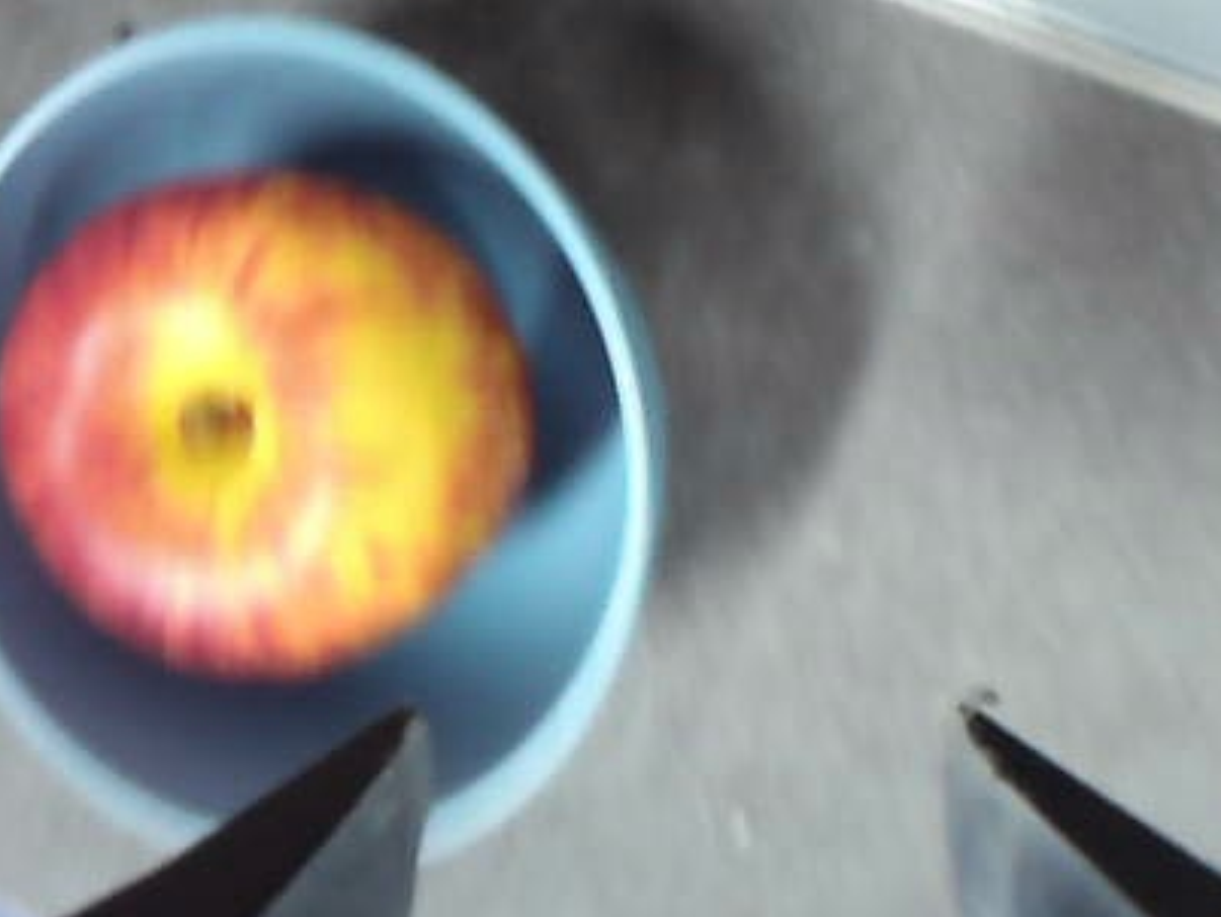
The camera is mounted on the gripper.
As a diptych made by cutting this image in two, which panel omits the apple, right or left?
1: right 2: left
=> 1
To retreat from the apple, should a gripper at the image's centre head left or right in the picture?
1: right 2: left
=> 1
